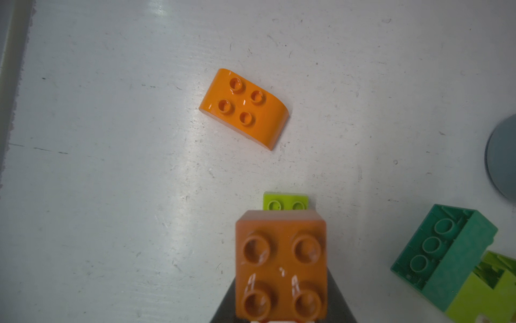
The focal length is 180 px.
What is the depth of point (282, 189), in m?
0.14
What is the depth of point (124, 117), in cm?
14.1
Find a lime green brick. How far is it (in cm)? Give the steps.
Position in the image: (286, 203)
Opposite edges: (262, 201), (308, 201)
Span in the image = 308 − 262 = 46 px
Physical span ≈ 3.3 cm
Distance from the camera = focal length × physical span ÷ span in the image = 180 × 3.3 ÷ 46 = 12.9 cm
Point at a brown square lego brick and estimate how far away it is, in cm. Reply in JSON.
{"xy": [281, 268], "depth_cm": 6.2}
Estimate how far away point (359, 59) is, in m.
0.15
